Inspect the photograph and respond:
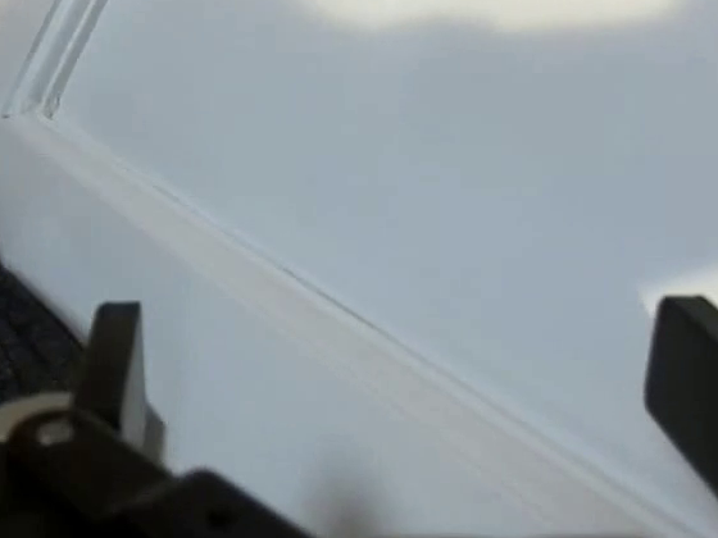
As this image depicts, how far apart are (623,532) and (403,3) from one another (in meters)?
0.17

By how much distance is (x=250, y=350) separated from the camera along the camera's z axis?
0.28 m

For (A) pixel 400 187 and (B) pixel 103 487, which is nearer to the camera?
(B) pixel 103 487

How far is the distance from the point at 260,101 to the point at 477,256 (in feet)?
0.37

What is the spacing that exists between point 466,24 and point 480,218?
0.06 m

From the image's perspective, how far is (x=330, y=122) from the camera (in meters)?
0.30

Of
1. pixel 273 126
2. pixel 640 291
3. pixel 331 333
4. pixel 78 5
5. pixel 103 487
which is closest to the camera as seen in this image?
pixel 103 487

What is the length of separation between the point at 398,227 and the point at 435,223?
1.2 centimetres

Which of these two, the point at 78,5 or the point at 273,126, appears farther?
the point at 78,5

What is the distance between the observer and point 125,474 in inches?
4.07

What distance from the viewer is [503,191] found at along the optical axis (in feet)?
0.82

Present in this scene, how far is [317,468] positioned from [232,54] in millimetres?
164

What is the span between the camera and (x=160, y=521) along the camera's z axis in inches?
3.55

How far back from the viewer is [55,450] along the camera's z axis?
10.8cm

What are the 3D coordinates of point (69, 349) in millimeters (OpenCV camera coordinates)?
(-102, 29, 324)

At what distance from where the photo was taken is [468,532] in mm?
219

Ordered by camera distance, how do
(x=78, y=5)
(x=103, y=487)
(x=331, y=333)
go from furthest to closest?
(x=78, y=5) > (x=331, y=333) > (x=103, y=487)

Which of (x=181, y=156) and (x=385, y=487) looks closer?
(x=385, y=487)

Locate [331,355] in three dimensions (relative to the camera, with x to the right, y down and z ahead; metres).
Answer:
(-0.008, 0.024, 0.262)

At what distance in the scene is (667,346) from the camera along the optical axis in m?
0.16

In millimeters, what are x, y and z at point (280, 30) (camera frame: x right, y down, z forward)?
(-28, -85, 328)

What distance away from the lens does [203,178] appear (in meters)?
0.33

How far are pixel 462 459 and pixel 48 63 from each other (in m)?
0.29
